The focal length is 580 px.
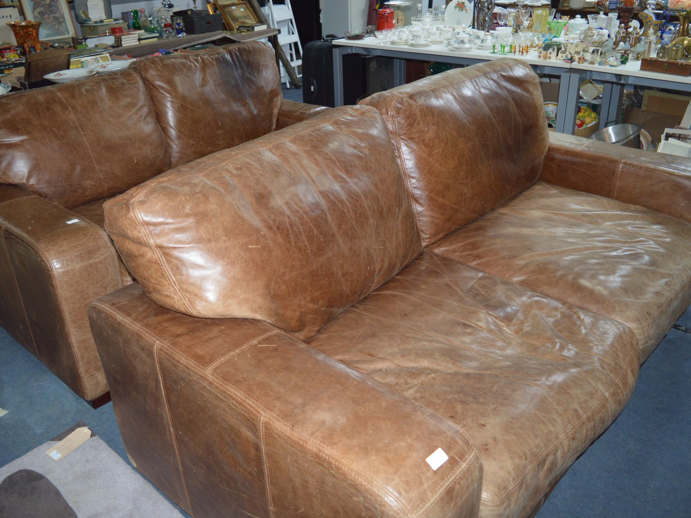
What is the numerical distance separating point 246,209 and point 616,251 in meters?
1.12

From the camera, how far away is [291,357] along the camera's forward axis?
1.04m

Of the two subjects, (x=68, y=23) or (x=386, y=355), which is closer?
(x=386, y=355)

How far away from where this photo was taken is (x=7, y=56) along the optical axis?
381 centimetres

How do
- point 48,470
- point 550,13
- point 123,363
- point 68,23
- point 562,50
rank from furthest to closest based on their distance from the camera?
1. point 68,23
2. point 550,13
3. point 562,50
4. point 48,470
5. point 123,363

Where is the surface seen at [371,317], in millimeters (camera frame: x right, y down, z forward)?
(64, 145, 1421)

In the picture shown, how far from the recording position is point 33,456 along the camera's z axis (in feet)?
5.34

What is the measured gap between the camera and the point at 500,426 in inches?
42.6

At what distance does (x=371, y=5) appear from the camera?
19.1 ft

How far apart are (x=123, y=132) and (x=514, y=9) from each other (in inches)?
97.5

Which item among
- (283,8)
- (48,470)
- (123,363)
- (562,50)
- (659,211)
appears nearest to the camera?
(123,363)

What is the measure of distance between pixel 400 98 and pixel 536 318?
728 millimetres

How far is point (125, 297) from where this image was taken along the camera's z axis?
125 centimetres

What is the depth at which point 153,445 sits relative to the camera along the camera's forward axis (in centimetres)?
128

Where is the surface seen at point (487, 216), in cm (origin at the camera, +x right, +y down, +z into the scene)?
(48, -14, 195)

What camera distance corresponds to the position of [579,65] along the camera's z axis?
2818 millimetres

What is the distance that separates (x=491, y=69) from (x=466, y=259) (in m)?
0.74

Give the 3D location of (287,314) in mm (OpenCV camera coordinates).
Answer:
(-124, 119, 1239)

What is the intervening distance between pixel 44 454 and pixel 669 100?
3.49m

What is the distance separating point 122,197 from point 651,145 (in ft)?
9.37

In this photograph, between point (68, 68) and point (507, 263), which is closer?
point (507, 263)

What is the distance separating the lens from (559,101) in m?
2.99

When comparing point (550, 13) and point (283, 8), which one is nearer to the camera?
point (550, 13)
